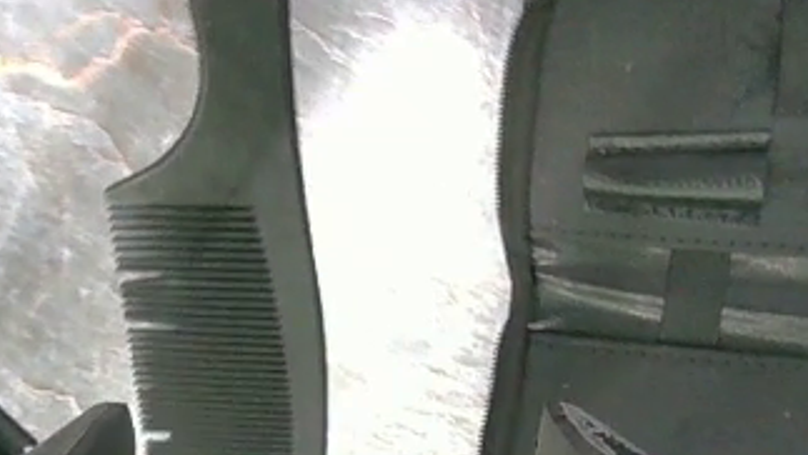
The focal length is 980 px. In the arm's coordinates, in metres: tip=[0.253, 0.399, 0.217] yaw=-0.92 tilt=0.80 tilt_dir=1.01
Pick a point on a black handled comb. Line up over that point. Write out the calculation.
Black handled comb: at (211, 223)
Spot straight below the gripper: (534, 282)
Gap right in the image ≈ -0.021 m
Gap up in the image ≈ 0.030 m
Image right, in the arm's axes = (cos(yaw), sin(yaw)) = (cos(-0.92), sin(-0.92)) = (0.606, -0.796)
Image up, in the arm's axes = (-sin(yaw), cos(yaw)) = (0.796, 0.606)
Move = gap right × image right + gap up × image up = -0.021 × (0.606, -0.796) + 0.030 × (0.796, 0.606) = (0.011, 0.035) m
Goal = tip + move = (0.253, 0.399) + (0.011, 0.035) = (0.264, 0.434) m
Distance to move = √(0.011² + 0.035²) = 0.037 m
Lined up before moving (within 0.02 m)? 0.037 ≥ 0.02, so no
